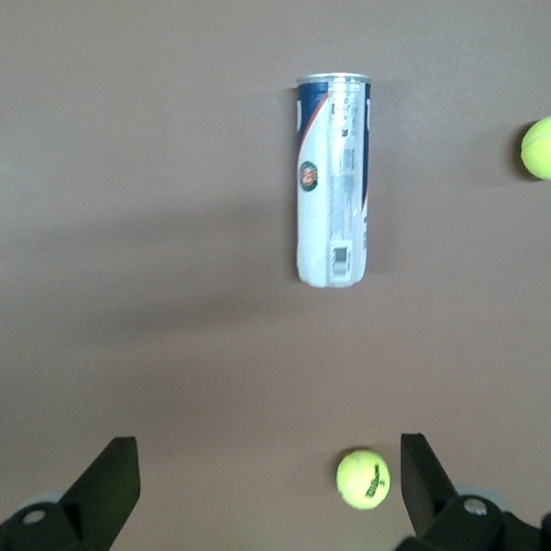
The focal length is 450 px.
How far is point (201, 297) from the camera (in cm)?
53.9
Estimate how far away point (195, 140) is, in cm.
49.0
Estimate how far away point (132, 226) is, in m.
0.515
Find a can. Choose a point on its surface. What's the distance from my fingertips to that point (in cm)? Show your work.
Where the fingertips would meet: at (270, 441), depth ≈ 16.4 cm
Can: at (334, 103), depth ≈ 42.0 cm
Ahead = object depth - fingertip depth = 42.0 - 16.4 = 25.6 cm
Right of the fingertips ≈ 4.3 cm
Down from the fingertips ≈ -22.5 cm
Distance = sqrt(ahead^2 + right^2 + down^2) = sqrt(25.6^2 + 4.3^2 + (-22.5)^2) = 34.4 cm
